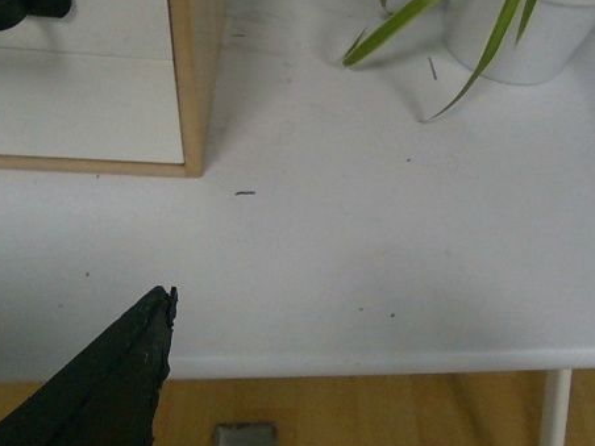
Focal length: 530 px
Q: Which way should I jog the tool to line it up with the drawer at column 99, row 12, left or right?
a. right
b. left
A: b.
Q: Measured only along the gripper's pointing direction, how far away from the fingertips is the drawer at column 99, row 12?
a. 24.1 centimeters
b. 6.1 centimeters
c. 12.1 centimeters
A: a.
